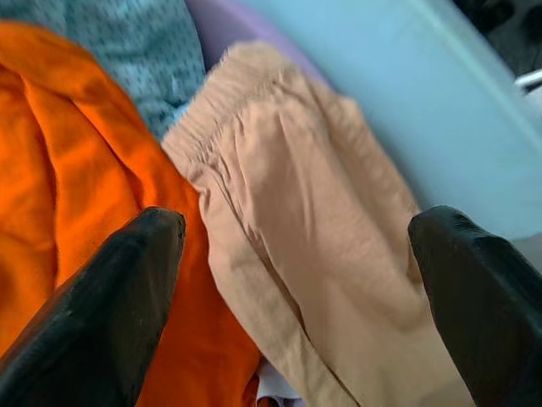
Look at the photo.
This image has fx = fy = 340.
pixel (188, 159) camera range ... 166 millimetres
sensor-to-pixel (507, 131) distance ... 171 millimetres
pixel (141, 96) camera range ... 201 millimetres
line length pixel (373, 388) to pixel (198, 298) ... 86 millimetres
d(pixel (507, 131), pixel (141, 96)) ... 200 millimetres
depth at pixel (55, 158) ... 155 millimetres
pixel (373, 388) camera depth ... 146 millimetres
